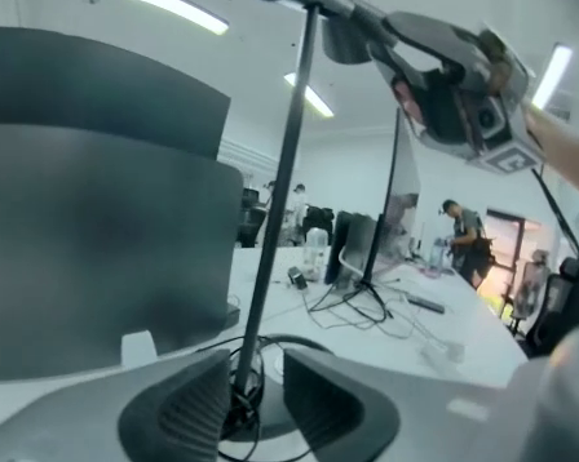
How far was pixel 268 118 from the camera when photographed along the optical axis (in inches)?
151.24

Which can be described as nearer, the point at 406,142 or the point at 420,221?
the point at 406,142

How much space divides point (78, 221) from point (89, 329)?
0.11m

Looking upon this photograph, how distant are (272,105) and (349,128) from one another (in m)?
1.67

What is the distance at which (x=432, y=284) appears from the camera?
0.98 m

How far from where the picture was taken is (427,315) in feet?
1.71

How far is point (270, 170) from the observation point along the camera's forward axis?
13.766 ft

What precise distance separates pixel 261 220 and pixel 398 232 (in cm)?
172.8

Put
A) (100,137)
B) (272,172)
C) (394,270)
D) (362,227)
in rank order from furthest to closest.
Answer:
(272,172) > (394,270) > (362,227) > (100,137)

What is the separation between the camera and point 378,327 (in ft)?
1.36

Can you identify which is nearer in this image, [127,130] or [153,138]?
[127,130]

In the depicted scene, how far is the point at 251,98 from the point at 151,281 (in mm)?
4190

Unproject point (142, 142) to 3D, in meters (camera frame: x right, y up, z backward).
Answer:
(-0.132, 0.089, -0.146)

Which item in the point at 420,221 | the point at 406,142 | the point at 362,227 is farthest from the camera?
the point at 420,221

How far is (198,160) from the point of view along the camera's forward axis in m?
0.19

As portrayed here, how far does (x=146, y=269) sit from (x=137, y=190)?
0.261 feet

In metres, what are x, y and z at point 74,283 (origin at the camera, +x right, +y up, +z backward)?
(-0.189, -0.040, -0.105)

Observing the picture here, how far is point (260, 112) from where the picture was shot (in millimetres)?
3674

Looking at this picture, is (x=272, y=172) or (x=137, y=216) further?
(x=272, y=172)

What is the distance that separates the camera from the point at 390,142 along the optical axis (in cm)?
349.9

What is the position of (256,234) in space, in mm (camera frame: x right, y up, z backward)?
(-366, -32, -2170)

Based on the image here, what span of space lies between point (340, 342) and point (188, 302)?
284 mm

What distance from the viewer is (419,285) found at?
900 mm
